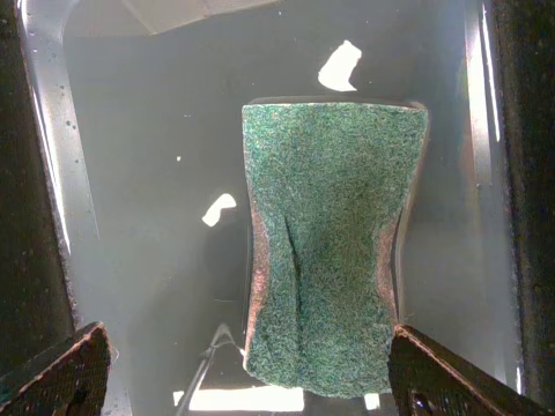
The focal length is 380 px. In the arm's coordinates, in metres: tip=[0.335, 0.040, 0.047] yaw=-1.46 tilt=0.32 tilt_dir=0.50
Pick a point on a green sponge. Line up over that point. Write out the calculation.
Green sponge: at (330, 231)
Going straight down, the gripper lands at: (258, 300)
Gap right in the picture ~ 0.022 m
Gap up in the picture ~ 0.025 m
Picture right, in the arm's axes = (cos(yaw), sin(yaw)) = (cos(-1.46), sin(-1.46)) = (0.111, -0.994)
Picture up, in the arm's axes = (-sin(yaw), cos(yaw)) = (0.994, 0.111)
Move = gap right * picture right + gap up * picture up = 0.022 * (0.111, -0.994) + 0.025 * (0.994, 0.111) = (0.027, -0.019) m
Target = tip + move = (0.335, 0.040) + (0.027, -0.019) = (0.362, 0.021) m
Length of the move = sqrt(0.027**2 + (-0.019)**2) = 0.033 m
Lined up to begin with (within 0.02 m)? 0.033 >= 0.02, so no
